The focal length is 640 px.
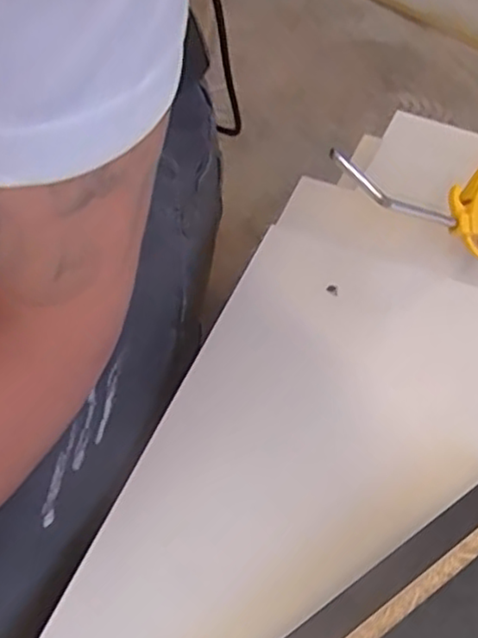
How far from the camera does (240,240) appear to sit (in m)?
0.817

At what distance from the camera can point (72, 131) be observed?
229 mm

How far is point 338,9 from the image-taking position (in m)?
1.046

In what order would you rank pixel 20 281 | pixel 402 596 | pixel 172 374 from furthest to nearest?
1. pixel 172 374
2. pixel 402 596
3. pixel 20 281

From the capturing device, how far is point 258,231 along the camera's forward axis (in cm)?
82.9

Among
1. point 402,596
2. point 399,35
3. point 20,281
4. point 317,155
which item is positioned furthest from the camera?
point 399,35

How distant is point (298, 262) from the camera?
0.448 metres

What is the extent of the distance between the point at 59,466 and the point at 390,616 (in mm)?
193

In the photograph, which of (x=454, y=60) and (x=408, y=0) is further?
(x=408, y=0)

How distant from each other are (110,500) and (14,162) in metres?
0.202

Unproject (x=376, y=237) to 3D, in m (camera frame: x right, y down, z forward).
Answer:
(0.103, -0.058, 0.484)

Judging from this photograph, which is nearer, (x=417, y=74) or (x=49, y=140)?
(x=49, y=140)

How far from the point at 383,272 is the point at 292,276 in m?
0.064

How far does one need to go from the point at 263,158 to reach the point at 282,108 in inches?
3.57

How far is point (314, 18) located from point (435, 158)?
501 millimetres

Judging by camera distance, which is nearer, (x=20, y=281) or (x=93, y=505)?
(x=20, y=281)

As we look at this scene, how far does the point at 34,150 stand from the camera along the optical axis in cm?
22.9

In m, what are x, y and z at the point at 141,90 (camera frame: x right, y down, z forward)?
(-0.030, -0.074, 0.240)

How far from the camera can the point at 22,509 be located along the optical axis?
343 mm

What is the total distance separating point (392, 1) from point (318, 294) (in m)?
0.811

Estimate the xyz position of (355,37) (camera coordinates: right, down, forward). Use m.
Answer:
(0.179, -0.403, 1.019)

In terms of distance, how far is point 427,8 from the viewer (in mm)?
1072

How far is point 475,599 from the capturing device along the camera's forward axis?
0.951 feet
